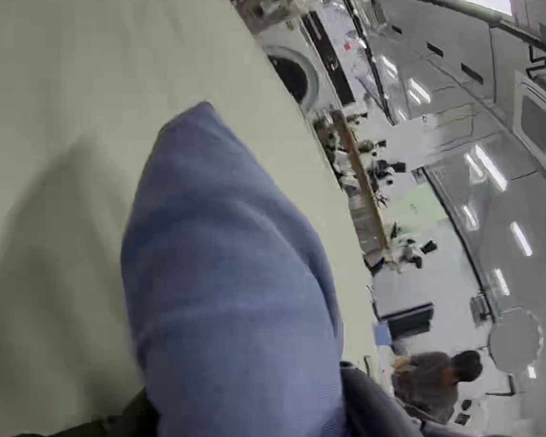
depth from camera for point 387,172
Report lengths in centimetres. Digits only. 430.5
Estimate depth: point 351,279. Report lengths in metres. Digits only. 0.693
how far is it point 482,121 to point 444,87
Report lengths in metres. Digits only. 1.400
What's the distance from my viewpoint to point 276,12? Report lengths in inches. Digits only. 44.2
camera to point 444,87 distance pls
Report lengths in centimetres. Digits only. 604.8
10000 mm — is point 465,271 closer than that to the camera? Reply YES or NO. YES.
